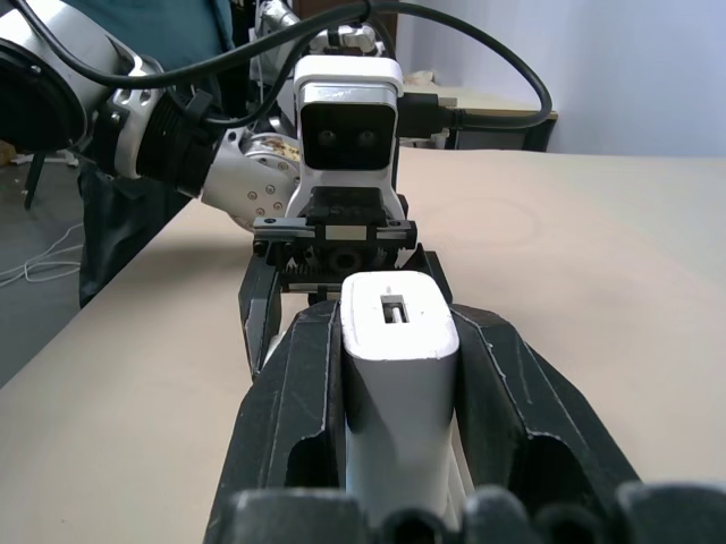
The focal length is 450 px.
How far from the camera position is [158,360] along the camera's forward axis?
0.689ft

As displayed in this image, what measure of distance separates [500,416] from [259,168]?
244 millimetres

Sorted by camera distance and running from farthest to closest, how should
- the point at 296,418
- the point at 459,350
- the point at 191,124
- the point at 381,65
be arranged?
the point at 191,124, the point at 381,65, the point at 459,350, the point at 296,418

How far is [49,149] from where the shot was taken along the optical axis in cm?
24.4

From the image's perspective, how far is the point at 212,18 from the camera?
91.1 cm

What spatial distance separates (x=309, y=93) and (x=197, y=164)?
117mm

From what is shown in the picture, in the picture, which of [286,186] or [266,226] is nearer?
[266,226]

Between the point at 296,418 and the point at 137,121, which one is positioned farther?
the point at 137,121

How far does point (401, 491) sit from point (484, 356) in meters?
0.04

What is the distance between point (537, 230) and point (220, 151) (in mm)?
267

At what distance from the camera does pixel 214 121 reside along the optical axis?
0.851 ft

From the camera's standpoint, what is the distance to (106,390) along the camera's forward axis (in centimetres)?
19.4

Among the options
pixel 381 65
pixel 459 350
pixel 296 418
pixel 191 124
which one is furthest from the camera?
pixel 191 124

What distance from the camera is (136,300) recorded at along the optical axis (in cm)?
25.7

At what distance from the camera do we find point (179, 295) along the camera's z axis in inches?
10.39

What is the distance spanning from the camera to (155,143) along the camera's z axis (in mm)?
259

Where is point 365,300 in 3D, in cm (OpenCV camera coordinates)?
(0.2, 0.6, 9.3)

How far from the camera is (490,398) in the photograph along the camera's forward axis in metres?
0.07

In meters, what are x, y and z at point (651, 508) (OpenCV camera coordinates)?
(0.031, 0.025, 0.047)

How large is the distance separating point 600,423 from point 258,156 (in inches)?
9.93

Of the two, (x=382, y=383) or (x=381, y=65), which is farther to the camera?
(x=381, y=65)

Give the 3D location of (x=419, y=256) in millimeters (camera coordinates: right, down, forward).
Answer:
(29, -7, 212)

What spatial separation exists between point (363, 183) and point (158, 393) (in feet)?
0.44
